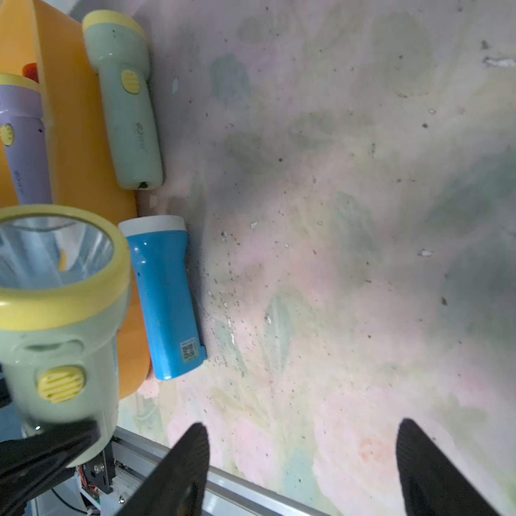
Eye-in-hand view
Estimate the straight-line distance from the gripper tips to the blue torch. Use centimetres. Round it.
approximately 16 centimetres
